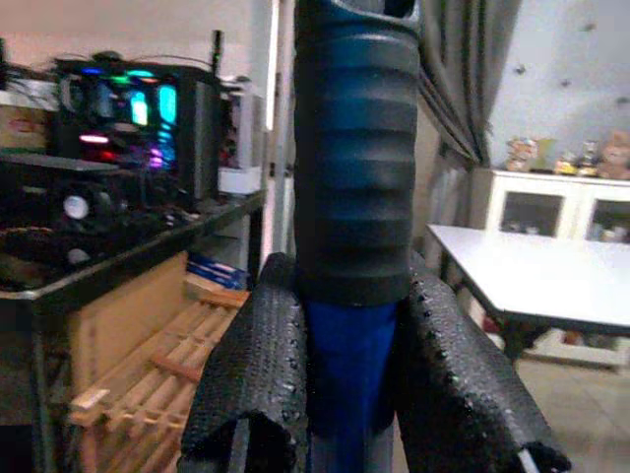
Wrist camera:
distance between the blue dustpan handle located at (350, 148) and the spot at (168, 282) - 108.3 centimeters
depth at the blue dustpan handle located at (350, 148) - 6.5 centimeters
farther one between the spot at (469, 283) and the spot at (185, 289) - the spot at (185, 289)
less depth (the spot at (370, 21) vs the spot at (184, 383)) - the spot at (370, 21)
